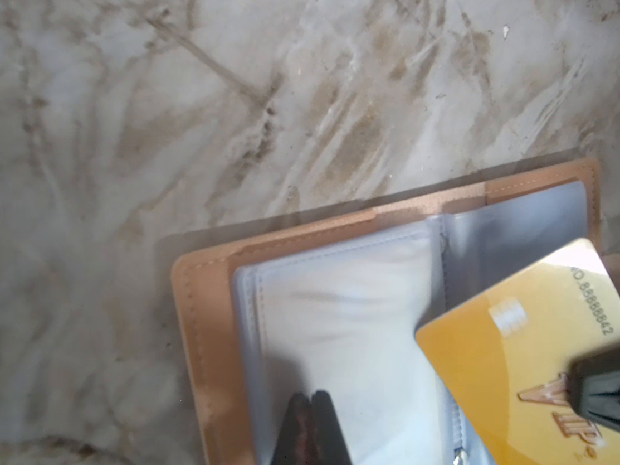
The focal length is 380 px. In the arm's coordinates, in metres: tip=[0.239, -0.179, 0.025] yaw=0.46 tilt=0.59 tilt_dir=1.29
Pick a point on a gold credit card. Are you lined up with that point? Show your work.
Gold credit card: pixel (503, 345)
Going straight down, the gripper lands at: (293, 390)
Error right in the picture ~ 0.062 m
Error up in the picture ~ 0.008 m
Picture right, in the arm's axes = (cos(yaw), sin(yaw)) = (cos(0.46), sin(0.46)) = (0.896, 0.444)
Picture up, in the arm's axes = (-sin(yaw), cos(yaw)) = (-0.444, 0.896)
Move = error right * picture right + error up * picture up = 0.062 * (0.896, 0.444) + 0.008 * (-0.444, 0.896) = (0.052, 0.035) m
Target = tip + move = (0.239, -0.179) + (0.052, 0.035) = (0.291, -0.144) m
Distance to move = sqrt(0.052**2 + 0.035**2) = 0.063 m
Lined up (within 0.02 m)? 0.063 >= 0.02, so no
